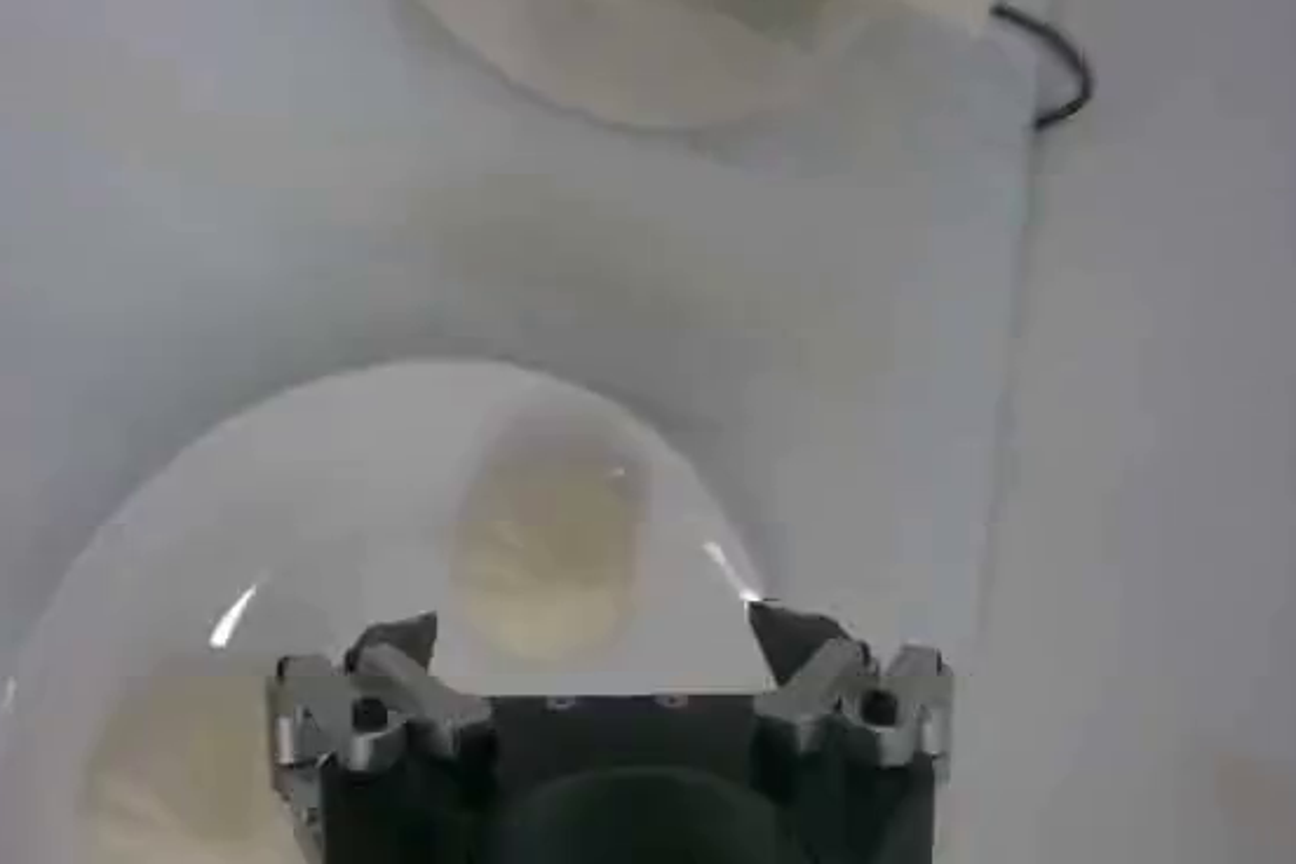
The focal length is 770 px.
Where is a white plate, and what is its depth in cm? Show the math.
Location: (282, 541)
Edge pixels: (22, 665), (705, 491)
Size in the image = sqrt((705 - 22)^2 + (665 - 491)^2) = 705 px
Physical size: about 28.7 cm
Depth = focal length * physical size / size in the image = 770 * 28.7 / 705 = 31.3 cm
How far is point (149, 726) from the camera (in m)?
0.28
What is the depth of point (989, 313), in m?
0.48
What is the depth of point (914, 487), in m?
0.45
